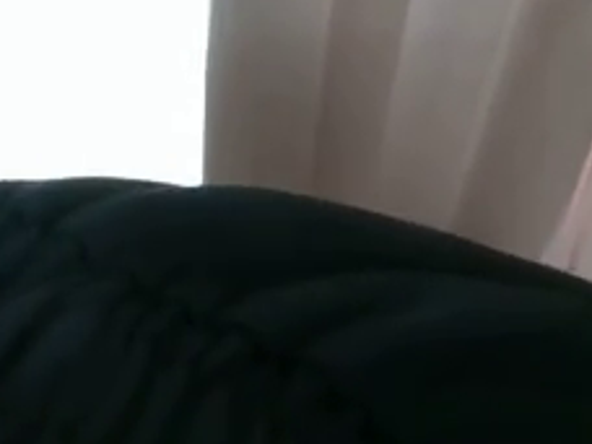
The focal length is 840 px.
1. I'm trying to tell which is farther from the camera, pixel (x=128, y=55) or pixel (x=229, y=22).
pixel (x=128, y=55)
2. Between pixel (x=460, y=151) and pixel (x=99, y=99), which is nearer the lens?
pixel (x=460, y=151)
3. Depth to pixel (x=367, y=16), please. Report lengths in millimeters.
840
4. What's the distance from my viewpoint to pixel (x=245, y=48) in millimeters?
909
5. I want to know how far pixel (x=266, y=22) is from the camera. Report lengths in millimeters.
885
